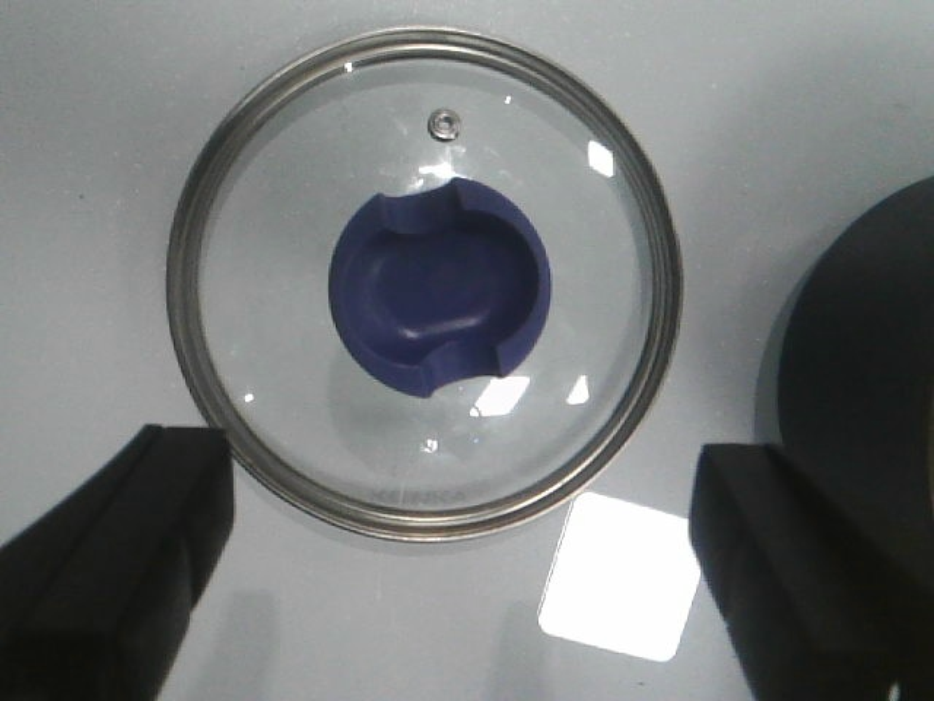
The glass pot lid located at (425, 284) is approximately 17.6 centimetres in width.
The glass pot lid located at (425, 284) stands 5.4 centimetres high.
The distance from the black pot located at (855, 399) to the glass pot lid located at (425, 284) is 13.1 centimetres.
